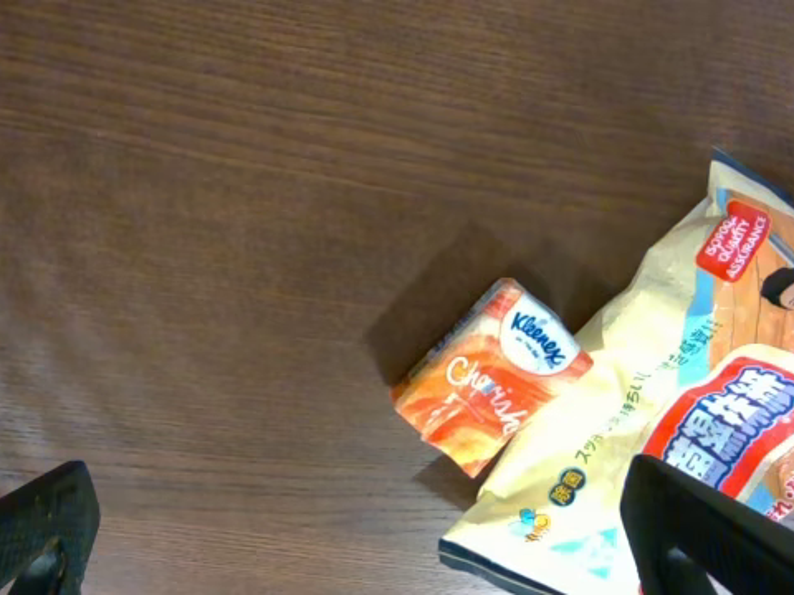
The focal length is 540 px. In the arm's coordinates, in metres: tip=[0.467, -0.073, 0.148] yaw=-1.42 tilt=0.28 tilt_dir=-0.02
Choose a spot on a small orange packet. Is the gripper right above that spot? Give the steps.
Small orange packet: at (507, 361)
Going straight down, the gripper lands at: (344, 310)
Offset right in the picture ≈ 0.067 m
Offset up in the picture ≈ -0.015 m
Picture right, in the arm's axes = (cos(yaw), sin(yaw)) = (cos(-1.42), sin(-1.42)) = (0.150, -0.989)
Picture up, in the arm's axes = (-sin(yaw), cos(yaw)) = (0.989, 0.150)
Move = offset right * picture right + offset up * picture up = 0.067 * (0.150, -0.989) + (-0.015) * (0.989, 0.150) = (-0.005, -0.069) m
Target = tip + move = (0.467, -0.073) + (-0.005, -0.069) = (0.462, -0.142) m
Distance to move = sqrt((-0.005)^2 + (-0.069)^2) = 0.069 m
Lined up (within 0.02 m)? 0.069 >= 0.02, so no
